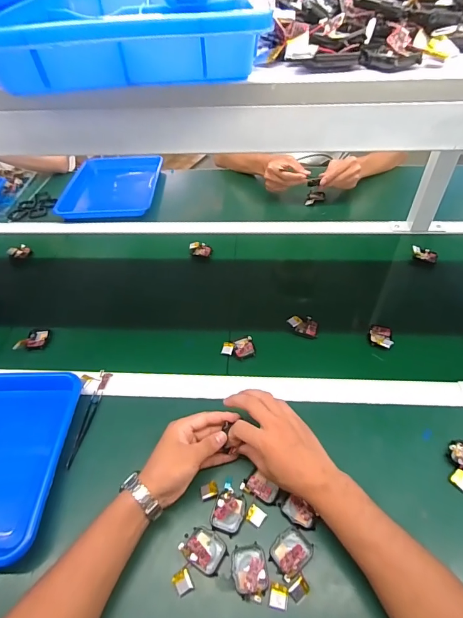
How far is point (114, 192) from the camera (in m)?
1.014
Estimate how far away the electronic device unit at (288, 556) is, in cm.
41.7
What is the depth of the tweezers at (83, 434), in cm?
54.0
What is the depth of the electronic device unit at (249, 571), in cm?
41.1
